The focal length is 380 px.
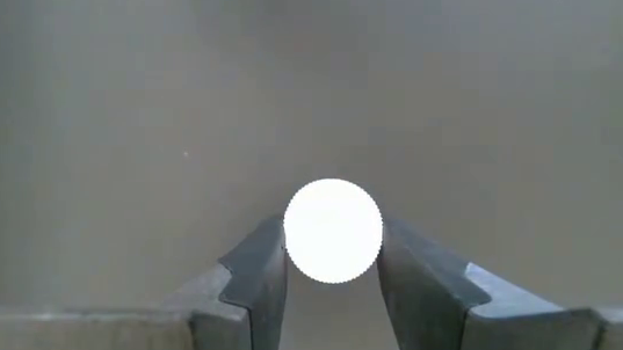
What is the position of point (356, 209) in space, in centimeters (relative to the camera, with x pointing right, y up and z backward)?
(1.3, -1.0, -10.6)

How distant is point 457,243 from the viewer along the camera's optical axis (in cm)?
16.9

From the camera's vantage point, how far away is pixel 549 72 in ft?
0.599

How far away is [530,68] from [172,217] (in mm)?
180

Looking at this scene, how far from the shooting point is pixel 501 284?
6.7cm

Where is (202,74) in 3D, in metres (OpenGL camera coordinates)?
(-0.049, 0.045, -0.166)

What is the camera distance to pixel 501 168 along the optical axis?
0.175 m

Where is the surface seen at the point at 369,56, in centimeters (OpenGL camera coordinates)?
(2.7, 5.5, -17.5)

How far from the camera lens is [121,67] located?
163mm

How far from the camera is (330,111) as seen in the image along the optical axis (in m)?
0.170

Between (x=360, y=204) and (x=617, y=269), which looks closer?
(x=360, y=204)

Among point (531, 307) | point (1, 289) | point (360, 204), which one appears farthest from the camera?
point (1, 289)

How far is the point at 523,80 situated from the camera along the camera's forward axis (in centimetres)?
18.1

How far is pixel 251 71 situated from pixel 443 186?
101 millimetres

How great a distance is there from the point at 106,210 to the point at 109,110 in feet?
0.143

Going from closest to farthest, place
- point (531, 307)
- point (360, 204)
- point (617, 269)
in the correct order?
point (531, 307) → point (360, 204) → point (617, 269)

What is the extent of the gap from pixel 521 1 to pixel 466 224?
11.3 cm

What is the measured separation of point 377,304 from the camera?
0.163 meters

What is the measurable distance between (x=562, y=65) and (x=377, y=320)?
149 mm

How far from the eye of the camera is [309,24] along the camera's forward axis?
0.570 feet

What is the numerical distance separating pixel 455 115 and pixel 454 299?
0.427ft
